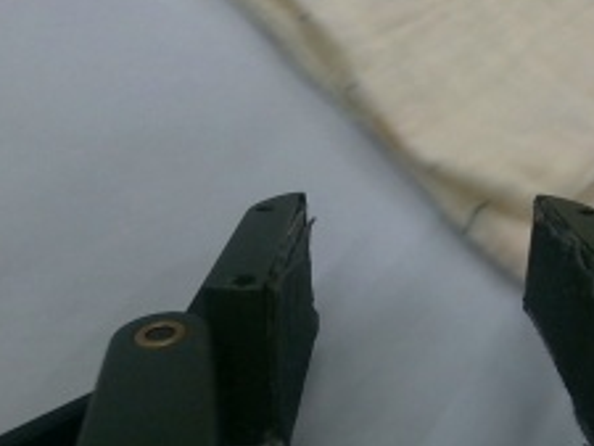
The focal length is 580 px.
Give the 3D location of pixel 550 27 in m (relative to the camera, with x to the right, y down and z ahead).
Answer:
(0.080, -0.062, 0.175)

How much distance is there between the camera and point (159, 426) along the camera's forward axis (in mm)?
61

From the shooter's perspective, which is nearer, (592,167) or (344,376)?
(344,376)

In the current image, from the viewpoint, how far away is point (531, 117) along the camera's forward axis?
0.157 metres

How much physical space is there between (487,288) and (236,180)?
0.222ft

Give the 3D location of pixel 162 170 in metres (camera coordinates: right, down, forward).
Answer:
(-0.033, -0.013, 0.151)

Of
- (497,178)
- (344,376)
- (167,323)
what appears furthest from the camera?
(497,178)

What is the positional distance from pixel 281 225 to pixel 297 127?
0.067m

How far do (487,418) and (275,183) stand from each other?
0.250ft

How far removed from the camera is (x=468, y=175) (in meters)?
0.144

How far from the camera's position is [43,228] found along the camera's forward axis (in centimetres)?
14.3

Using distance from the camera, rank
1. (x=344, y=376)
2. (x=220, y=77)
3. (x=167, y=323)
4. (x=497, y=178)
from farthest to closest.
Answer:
(x=220, y=77) > (x=497, y=178) > (x=344, y=376) > (x=167, y=323)

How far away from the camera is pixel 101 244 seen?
14.0 cm

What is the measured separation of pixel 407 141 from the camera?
0.497 ft

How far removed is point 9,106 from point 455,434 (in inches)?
5.39

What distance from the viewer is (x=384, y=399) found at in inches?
4.69

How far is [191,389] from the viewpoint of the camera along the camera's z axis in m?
0.066

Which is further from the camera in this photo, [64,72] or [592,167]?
[64,72]

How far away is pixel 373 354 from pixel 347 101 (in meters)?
0.072

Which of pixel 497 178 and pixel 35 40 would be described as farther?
pixel 35 40

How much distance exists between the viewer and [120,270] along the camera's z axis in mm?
137

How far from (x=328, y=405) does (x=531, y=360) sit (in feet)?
0.156

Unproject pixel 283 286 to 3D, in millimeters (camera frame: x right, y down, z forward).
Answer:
(-2, 9, 83)
